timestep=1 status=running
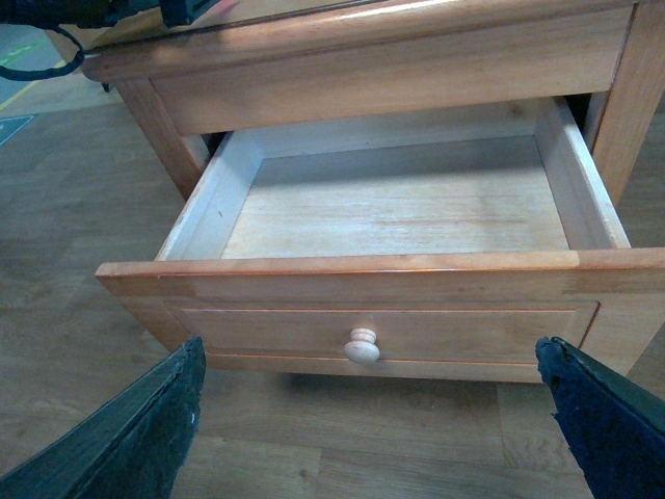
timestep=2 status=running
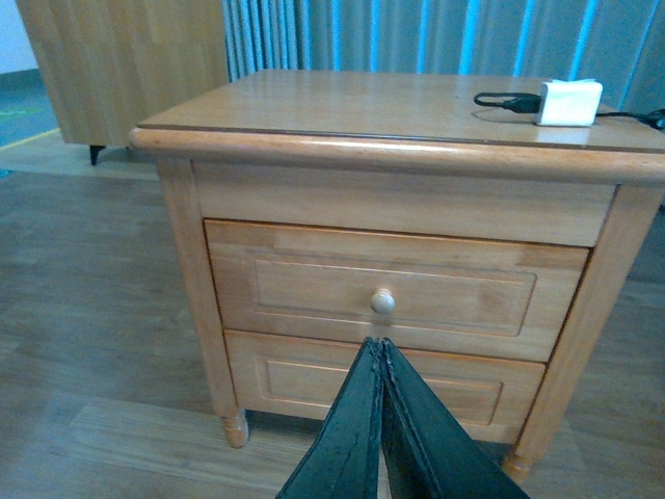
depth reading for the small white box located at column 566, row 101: 36 centimetres
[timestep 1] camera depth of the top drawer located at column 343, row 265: 25 centimetres
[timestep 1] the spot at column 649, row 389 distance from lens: 54 centimetres
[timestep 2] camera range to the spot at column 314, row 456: 6 centimetres
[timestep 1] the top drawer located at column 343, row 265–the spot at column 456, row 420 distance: 42 centimetres
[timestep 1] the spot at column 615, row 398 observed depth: 8 centimetres
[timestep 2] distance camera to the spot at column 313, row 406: 55 centimetres
